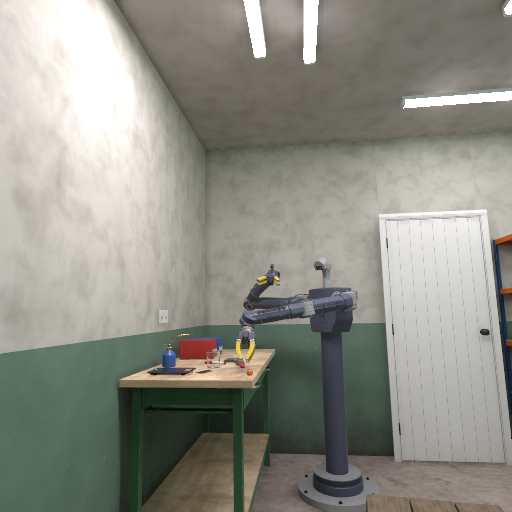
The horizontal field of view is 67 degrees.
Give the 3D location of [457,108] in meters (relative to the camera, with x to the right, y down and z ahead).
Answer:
(1.615, -1.182, 3.068)

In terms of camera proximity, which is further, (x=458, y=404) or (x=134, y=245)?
(x=458, y=404)

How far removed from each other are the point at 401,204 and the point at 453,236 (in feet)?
1.702

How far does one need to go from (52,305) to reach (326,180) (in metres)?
2.771

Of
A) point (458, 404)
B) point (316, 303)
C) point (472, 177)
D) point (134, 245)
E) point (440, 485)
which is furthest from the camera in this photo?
point (472, 177)

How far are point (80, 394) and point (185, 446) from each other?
1577 millimetres

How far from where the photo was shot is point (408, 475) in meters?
2.827

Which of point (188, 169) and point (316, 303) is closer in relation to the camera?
point (316, 303)

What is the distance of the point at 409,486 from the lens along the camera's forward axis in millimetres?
2650

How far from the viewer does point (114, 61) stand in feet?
6.367

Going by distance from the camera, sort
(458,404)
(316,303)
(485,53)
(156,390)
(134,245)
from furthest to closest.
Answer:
(458,404) → (485,53) → (316,303) → (134,245) → (156,390)

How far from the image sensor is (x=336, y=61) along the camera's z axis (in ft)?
8.090

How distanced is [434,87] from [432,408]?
8.179 ft

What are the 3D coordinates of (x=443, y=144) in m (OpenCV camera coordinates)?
(1.727, -1.027, 3.526)

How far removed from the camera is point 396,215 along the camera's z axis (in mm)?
3363

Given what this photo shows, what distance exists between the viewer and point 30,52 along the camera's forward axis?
132.4 cm

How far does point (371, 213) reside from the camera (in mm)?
3514

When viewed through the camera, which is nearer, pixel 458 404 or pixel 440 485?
pixel 440 485

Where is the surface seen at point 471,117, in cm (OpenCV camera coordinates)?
(181.1, -116.4, 321.6)

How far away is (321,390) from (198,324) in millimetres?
1218

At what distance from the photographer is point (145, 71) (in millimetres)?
2340

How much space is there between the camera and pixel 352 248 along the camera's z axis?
3.489 meters

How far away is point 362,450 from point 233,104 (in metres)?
3.023
